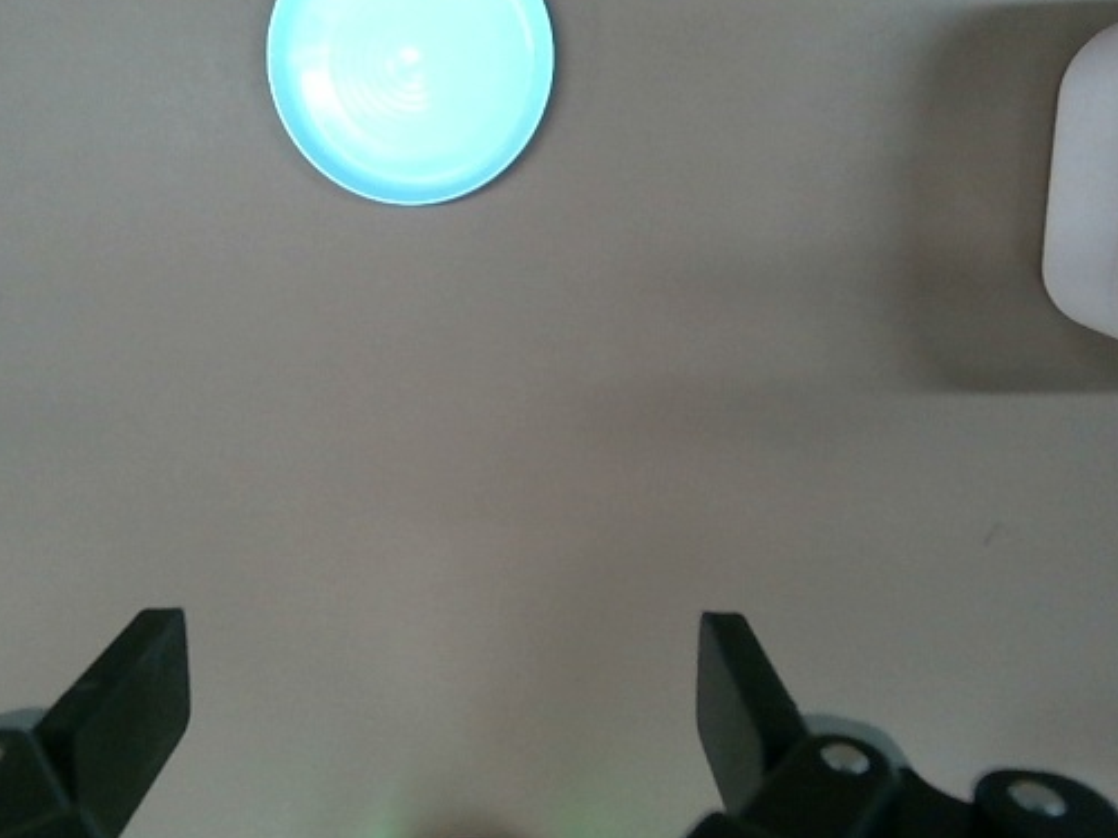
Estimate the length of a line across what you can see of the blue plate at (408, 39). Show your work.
True span ≈ 18.4 cm
Edge pixels: (269, 55), (553, 55)
Span in pixels = 553 - 269 = 284 px
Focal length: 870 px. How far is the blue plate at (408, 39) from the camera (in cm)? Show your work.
Depth = focal length × true span / span in pixels = 870 × 18.4 / 284 = 56.4 cm
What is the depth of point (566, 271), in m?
0.594
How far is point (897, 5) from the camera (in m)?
0.553
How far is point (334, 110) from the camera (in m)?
0.573
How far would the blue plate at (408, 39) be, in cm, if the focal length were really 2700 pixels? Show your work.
Depth = focal length × true span / span in pixels = 2700 × 18.4 / 284 = 174.9 cm
